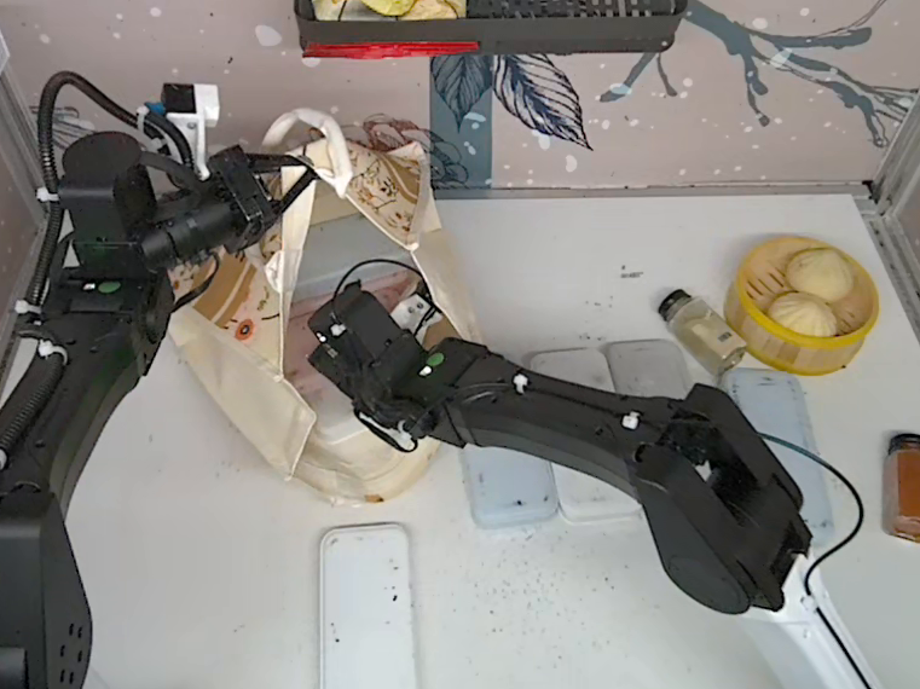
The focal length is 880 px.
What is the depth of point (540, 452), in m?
0.646
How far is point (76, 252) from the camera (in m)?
0.662
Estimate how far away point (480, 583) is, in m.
0.884
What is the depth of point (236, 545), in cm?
90.0
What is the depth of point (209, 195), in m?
0.726
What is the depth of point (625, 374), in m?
1.014
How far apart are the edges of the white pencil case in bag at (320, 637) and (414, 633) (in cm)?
8.9
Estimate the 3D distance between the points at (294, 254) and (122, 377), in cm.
22.5
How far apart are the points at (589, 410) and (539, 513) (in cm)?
32.7
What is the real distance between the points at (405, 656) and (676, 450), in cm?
37.0
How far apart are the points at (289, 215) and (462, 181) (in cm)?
52.8
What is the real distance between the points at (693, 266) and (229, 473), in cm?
63.9
